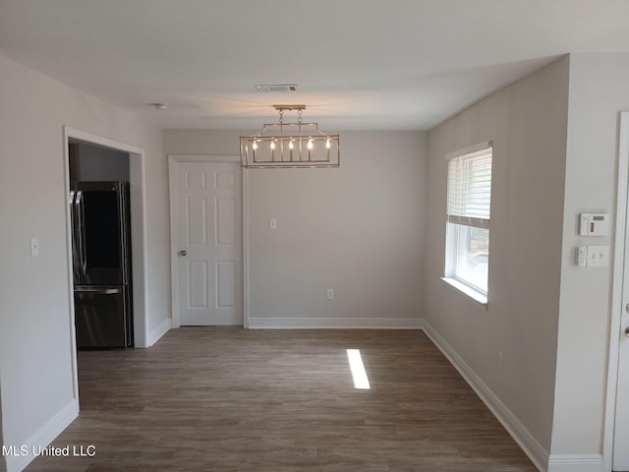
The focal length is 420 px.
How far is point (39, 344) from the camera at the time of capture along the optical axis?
8.73 ft

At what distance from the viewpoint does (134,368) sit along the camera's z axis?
3.88 metres

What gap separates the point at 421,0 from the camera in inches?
65.7

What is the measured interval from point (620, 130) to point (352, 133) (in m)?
3.01

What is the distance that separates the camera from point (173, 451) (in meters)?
2.59

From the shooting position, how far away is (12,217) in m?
2.39

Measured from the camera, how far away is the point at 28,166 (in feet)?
8.31

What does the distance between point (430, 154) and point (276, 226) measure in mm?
1970

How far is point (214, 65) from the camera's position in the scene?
8.11 feet

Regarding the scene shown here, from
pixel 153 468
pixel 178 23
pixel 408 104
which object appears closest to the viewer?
pixel 178 23

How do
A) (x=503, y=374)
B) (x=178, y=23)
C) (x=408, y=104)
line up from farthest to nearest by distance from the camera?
(x=408, y=104) → (x=503, y=374) → (x=178, y=23)

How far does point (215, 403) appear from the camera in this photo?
320cm

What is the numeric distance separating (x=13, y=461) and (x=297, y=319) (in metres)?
3.14

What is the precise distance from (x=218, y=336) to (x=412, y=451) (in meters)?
2.76

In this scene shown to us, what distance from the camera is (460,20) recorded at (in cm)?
185

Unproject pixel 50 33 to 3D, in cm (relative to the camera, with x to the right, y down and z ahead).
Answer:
(-125, -96, 201)

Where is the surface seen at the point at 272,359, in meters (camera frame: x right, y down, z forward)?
(-0.41, 1.20, 4.10)

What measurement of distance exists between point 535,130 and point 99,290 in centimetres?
409

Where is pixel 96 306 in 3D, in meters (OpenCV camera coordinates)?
(-2.23, 0.72, 4.32)

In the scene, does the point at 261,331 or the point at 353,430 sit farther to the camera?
the point at 261,331

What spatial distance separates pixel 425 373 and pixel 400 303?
4.60 feet

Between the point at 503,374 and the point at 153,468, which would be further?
the point at 503,374

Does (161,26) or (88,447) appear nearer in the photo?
(161,26)
